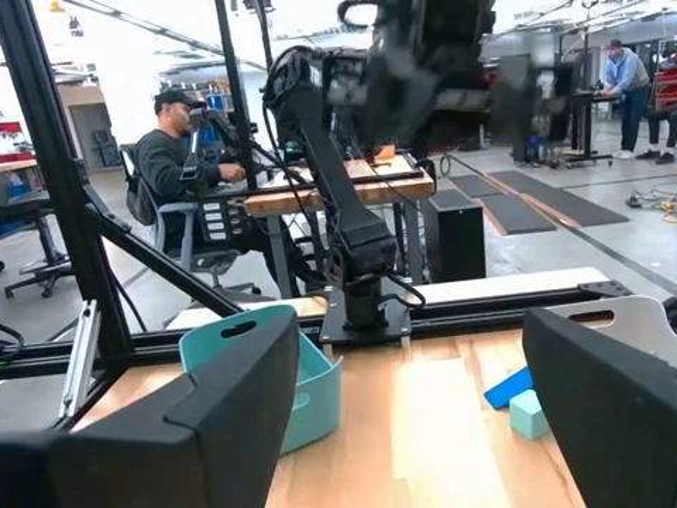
**The block at (526, 415): how do the jaws need to move on all three axes to get there? I need it in cm.**
13.0 cm to the right, 23.8 cm down, 24.8 cm forward

